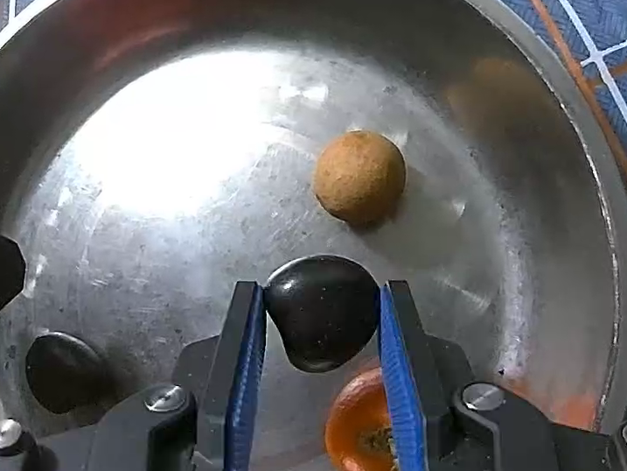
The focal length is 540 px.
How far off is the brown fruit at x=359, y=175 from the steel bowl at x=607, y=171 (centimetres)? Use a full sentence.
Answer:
Taking depth into account, the steel bowl at x=607, y=171 and the brown fruit at x=359, y=175 are 6.5 centimetres apart.
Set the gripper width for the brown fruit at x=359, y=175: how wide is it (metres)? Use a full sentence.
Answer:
Measured across, the brown fruit at x=359, y=175 comes to 0.026 metres.
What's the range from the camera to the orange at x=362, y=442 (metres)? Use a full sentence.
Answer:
The depth of the orange at x=362, y=442 is 0.114 metres.
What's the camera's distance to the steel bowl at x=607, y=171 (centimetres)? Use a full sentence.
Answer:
In this image, the depth of the steel bowl at x=607, y=171 is roughly 12.1 centimetres.
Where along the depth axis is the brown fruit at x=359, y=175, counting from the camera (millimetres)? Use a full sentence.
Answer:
The depth of the brown fruit at x=359, y=175 is 141 millimetres.
